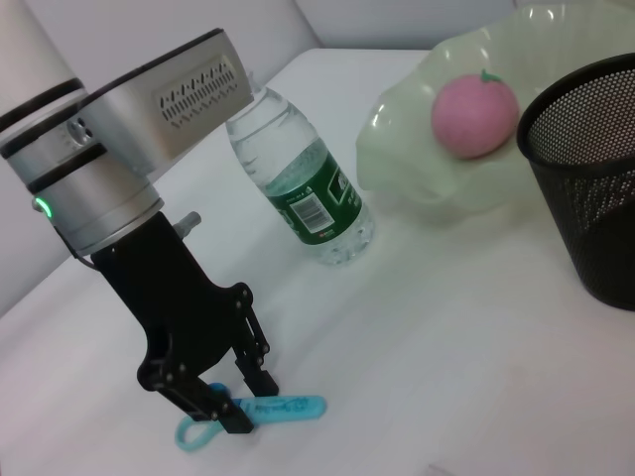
Q: I'd like to know the width of the peach at (474, 115). Give it in cm. Just the number.
A: 6.5
Q: Camera distance of the peach at (474, 115) in cm? Just the number.
A: 44.3
Q: Measure the straight-line distance from the peach at (474, 115) to the fruit plate at (407, 170). Give it in cm. Just the number.
A: 6.9
